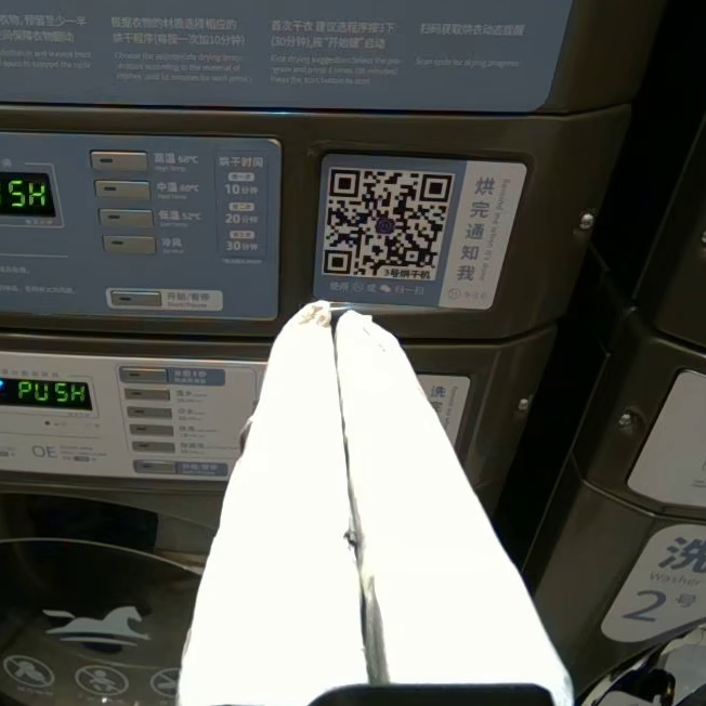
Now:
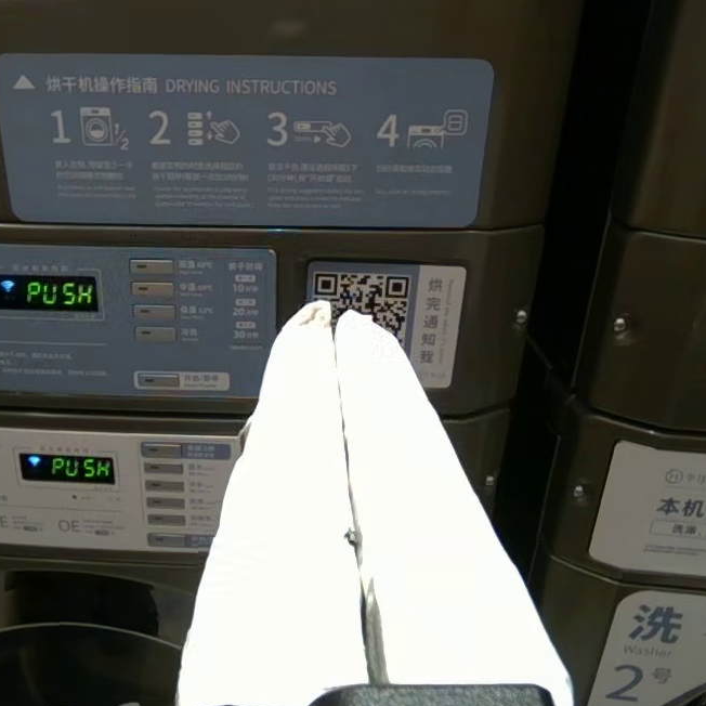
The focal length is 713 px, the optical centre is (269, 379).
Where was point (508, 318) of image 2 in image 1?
[570, 224]
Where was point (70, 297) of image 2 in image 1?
[19, 198]
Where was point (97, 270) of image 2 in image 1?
[50, 164]
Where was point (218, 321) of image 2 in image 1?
[207, 229]
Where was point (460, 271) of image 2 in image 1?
[519, 168]
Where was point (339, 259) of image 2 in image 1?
[363, 151]
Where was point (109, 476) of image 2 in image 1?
[85, 402]
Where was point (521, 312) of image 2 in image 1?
[587, 216]
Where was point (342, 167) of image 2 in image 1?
[373, 26]
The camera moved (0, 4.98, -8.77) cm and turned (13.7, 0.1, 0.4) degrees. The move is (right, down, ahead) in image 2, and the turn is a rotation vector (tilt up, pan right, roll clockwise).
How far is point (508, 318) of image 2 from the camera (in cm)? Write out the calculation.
In image 1: (570, 224)
Lens distortion: small
Corrected for the turn = (570, 224) rotated by (-13.7, -0.1, -0.4) degrees = (561, 395)
Parallax in y = 395 - 318 = 77 px
Pixels from centre = 395 - 379 = 16 px
Depth = (focal length * move down - pixels from centre * move ahead) / parallax = (713 * 4.98 - 16 * (-8.77)) / 77 = (3550.74 - (-140.32)) / 77 = 3691.06 / 77 = 47.9 cm
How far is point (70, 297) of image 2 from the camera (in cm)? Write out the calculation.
In image 1: (19, 198)
Lens distortion: small
Corrected for the turn = (19, 198) rotated by (-13.7, -0.1, -0.4) degrees = (25, 374)
Parallax in y = 374 - 297 = 77 px
Pixels from centre = 374 - 379 = -5 px
Depth = (focal length * move down - pixels from centre * move ahead) / parallax = (713 * 4.98 - (-5) * (-8.77)) / 77 = (3550.74 - 43.85) / 77 = 3506.89 / 77 = 45.5 cm
